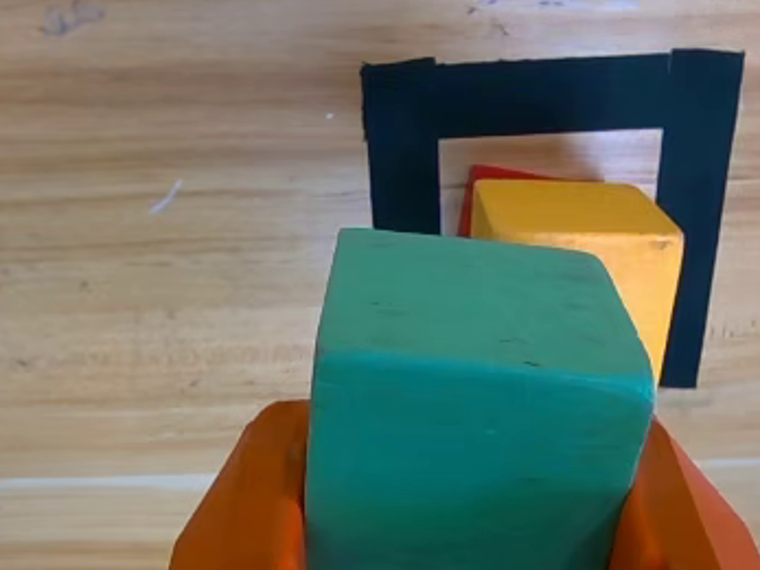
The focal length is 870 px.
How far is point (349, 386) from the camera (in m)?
0.104
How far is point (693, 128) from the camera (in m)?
0.238
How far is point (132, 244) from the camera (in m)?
0.256
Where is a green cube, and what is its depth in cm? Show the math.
Position in the image: (471, 430)
Opposite edges: (311, 416), (643, 444)
Size in pixels = sqrt((643 - 311)**2 + (444 - 416)**2) = 333 px
Physical size ~ 4.1 cm
Depth = focal length * physical size / size in pixels = 870 * 4.1 / 333 = 10.7 cm
